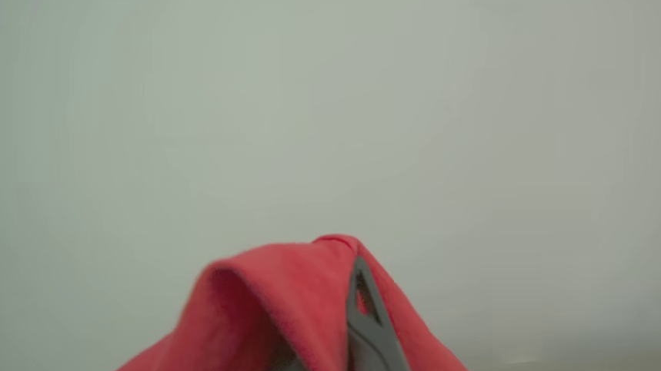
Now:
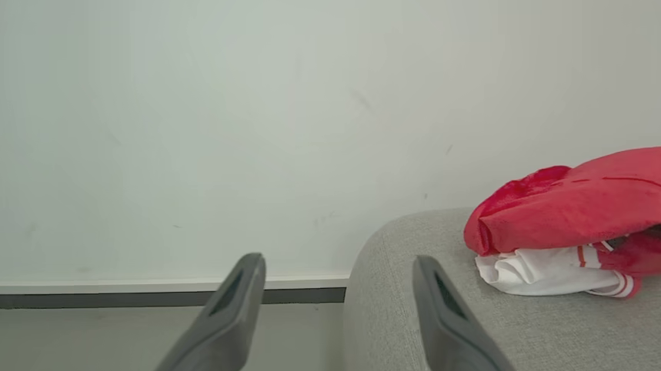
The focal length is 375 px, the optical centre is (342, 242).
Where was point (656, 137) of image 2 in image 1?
[560, 284]
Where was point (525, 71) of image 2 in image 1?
[426, 232]
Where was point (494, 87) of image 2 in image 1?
[398, 247]
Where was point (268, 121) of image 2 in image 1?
[165, 285]
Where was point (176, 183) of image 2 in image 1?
[60, 349]
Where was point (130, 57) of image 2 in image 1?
[14, 225]
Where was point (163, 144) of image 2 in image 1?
[46, 310]
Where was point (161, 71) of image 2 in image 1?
[47, 237]
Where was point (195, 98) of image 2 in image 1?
[85, 264]
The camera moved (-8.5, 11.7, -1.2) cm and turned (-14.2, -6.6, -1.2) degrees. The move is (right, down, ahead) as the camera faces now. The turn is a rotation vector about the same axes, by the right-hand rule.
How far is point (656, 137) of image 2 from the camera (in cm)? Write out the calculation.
Same point in image 1: (560, 284)
Lens distortion: too large to triangulate
Depth ≈ 68.3 cm
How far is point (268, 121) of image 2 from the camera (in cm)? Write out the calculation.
Same point in image 1: (165, 285)
Lens distortion: small
Corrected for the turn = (165, 285) rotated by (14.2, 6.6, 1.2) degrees = (215, 189)
Parallax in y = 189 - 121 = 68 px
Pixels from centre = 189 - 242 = -53 px
Depth = (focal length * move down - pixels from centre * move ahead) / parallax = (375 * 11.7 - (-53) * (-1.2)) / 68 = (4387.5 - 63.6) / 68 = 4323.9 / 68 = 63.6 cm
